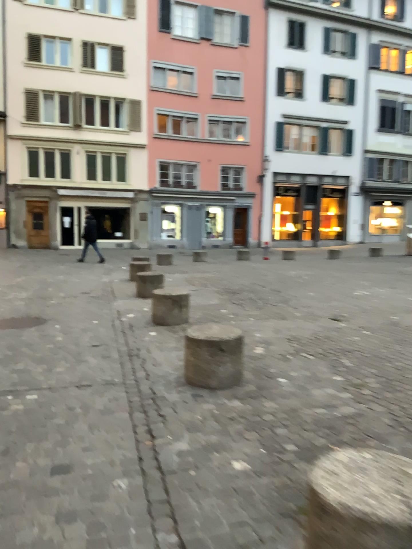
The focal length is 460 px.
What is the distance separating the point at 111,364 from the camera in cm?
427

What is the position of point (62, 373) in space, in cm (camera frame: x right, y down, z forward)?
(-123, 90, 395)

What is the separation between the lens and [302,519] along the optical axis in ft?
6.72

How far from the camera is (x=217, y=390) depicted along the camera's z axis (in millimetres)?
3609

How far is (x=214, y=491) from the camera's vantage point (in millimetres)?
2270

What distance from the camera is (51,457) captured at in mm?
2566

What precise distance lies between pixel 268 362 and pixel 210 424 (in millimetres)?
1435

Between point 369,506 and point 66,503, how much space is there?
1395 mm

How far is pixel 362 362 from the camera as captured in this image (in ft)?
14.0

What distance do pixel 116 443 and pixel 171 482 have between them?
1.76 ft

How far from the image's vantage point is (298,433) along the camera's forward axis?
2883 mm

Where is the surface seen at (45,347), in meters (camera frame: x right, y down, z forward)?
(-1.64, 0.81, 4.71)

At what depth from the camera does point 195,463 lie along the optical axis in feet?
8.29

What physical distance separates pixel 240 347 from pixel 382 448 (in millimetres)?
1326

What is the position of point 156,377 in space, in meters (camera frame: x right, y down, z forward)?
(-0.42, 0.93, 3.94)

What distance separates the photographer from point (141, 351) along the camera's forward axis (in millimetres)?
4699
